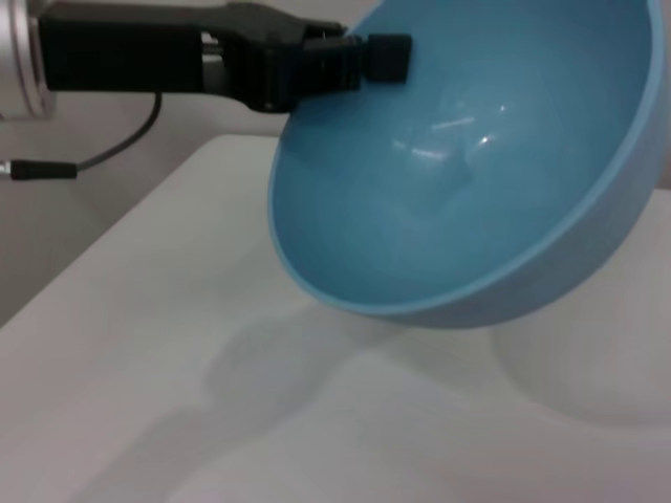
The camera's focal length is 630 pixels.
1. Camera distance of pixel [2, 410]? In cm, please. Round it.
Approximately 51 centimeters
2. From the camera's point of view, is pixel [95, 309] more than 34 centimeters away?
Yes
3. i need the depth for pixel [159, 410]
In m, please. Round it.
Approximately 0.42 meters
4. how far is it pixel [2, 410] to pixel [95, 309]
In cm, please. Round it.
Approximately 11 centimeters
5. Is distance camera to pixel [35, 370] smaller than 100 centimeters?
Yes
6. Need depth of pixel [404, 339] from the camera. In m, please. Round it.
Approximately 0.38 meters
